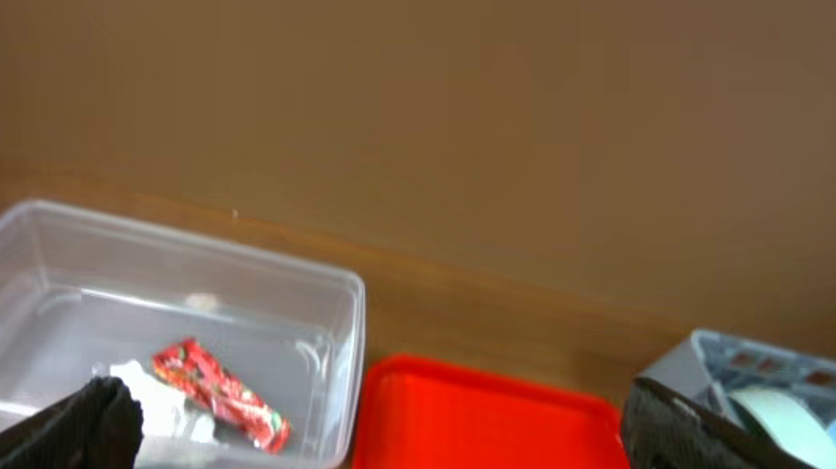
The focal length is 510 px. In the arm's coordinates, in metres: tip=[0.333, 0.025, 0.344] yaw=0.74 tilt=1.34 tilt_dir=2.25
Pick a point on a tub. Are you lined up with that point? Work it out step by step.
Tub: at (334, 295)
Going straight down, the gripper lands: below the picture
Gap right in the picture ~ 0.023 m
Gap up in the picture ~ 0.278 m
Picture right, in the arm's axes = (cos(yaw), sin(yaw)) = (cos(0.74), sin(0.74)) = (0.738, 0.674)
Picture up, in the arm's axes = (-sin(yaw), cos(yaw)) = (-0.674, 0.738)
Move = gap right * picture right + gap up * picture up = 0.023 * (0.738, 0.674) + 0.278 * (-0.674, 0.738) = (-0.170, 0.221) m
New position = tip + move = (0.333, 0.025) + (-0.170, 0.221) = (0.163, 0.246) m
Distance to move = sqrt((-0.170)**2 + 0.221**2) = 0.279 m
Lined up (within 0.02 m)? 0.279 >= 0.02, so no
